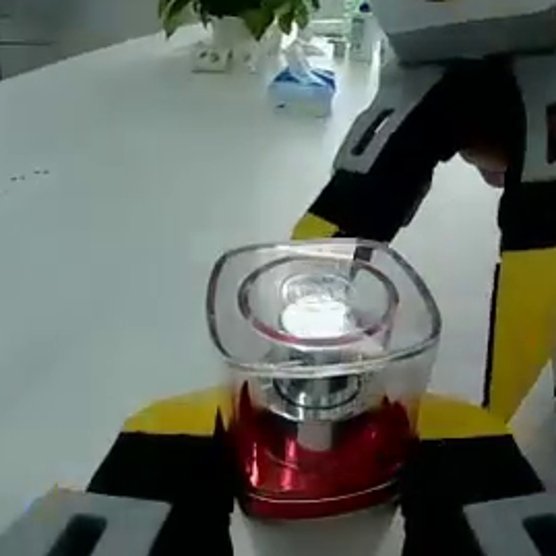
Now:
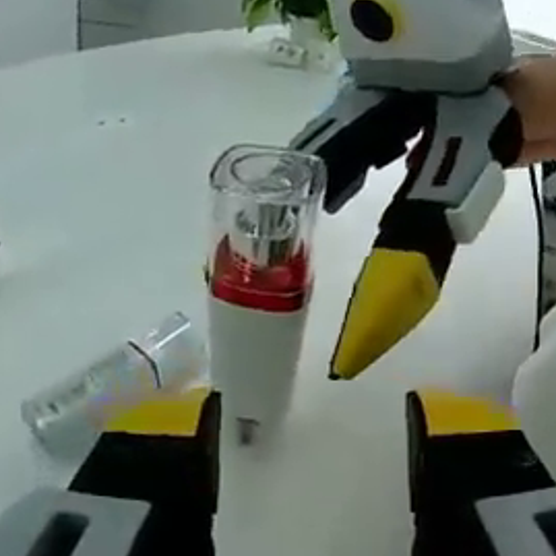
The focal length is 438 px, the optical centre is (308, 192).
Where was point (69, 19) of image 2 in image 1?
out of view
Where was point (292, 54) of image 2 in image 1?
[216, 59]
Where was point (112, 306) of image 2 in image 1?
[67, 451]
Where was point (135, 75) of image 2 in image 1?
[51, 108]
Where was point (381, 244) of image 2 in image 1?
moved
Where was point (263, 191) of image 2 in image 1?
moved
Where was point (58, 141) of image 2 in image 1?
out of view
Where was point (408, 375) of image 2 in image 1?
hidden
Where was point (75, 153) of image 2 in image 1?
out of view
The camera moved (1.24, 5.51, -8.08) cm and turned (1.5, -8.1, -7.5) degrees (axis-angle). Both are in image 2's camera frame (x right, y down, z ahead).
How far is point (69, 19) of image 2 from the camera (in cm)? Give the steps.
In image 1: out of view, so can't triangulate
Depth by eye ~ 238.8 cm
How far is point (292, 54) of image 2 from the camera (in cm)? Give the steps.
In image 1: (216, 59)
Lens distortion: too large to triangulate
Depth by eye ~ 102.6 cm
